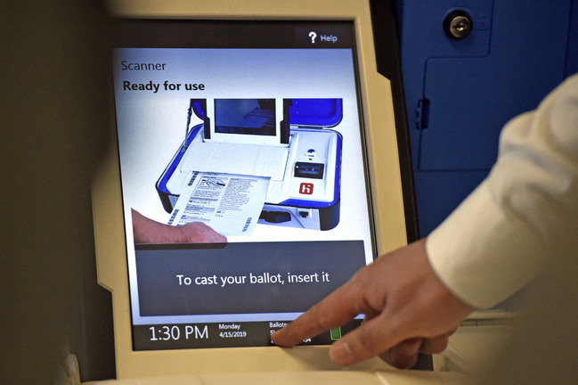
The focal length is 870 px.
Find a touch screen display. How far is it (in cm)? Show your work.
Location: (238, 176)
Edges: (227, 345), (248, 24)
Size in the image = √((248 − 227)² + (345 − 24)²) = 322 px
True size ≈ 25.5 cm
Distance = focal length × true size ÷ size in the image = 870 × 25.5 ÷ 322 = 68.9 cm
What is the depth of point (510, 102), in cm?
80.5
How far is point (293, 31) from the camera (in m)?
0.716
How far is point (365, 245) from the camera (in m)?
0.683
